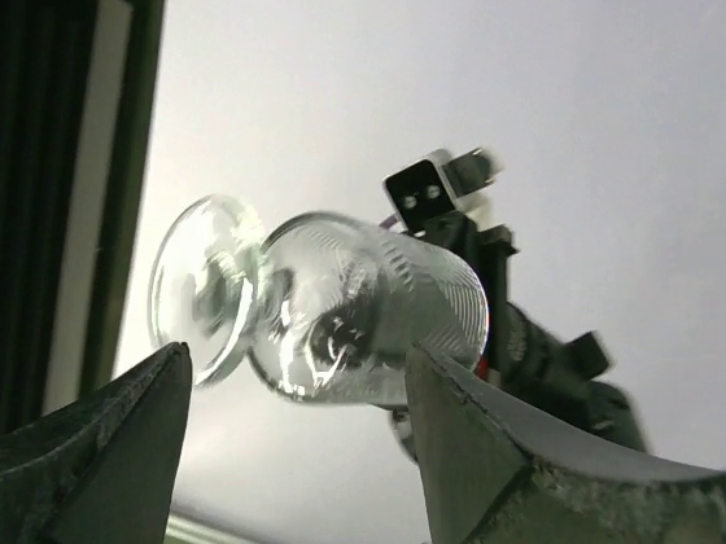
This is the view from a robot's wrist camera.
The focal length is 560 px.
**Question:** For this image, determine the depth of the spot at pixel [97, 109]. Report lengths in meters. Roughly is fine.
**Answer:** 2.23

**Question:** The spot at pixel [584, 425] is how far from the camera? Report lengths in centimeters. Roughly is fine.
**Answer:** 36

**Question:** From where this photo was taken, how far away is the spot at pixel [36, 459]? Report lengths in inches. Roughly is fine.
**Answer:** 3

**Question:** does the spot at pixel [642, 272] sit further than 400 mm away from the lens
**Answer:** yes

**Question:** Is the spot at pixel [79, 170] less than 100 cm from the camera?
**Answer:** no

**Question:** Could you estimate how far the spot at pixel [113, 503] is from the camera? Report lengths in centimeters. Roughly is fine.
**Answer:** 8

